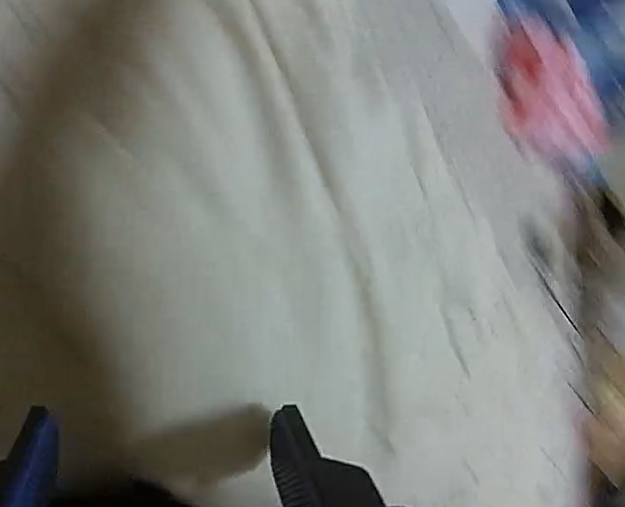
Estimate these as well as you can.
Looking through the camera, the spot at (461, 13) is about 36 in away.
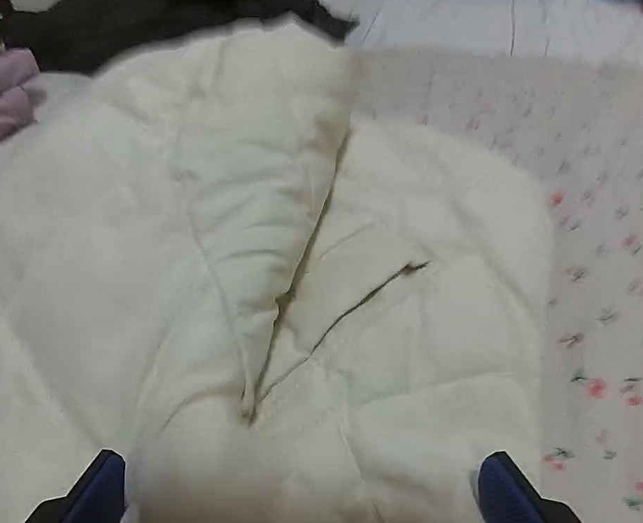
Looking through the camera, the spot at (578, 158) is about 12 in away.
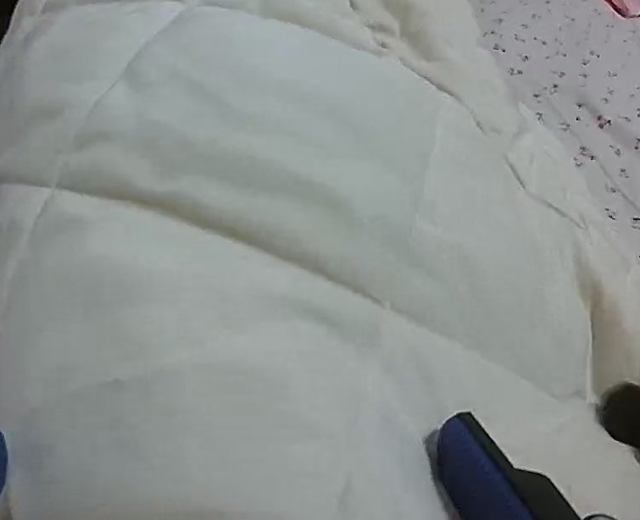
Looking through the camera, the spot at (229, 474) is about 4 in away.
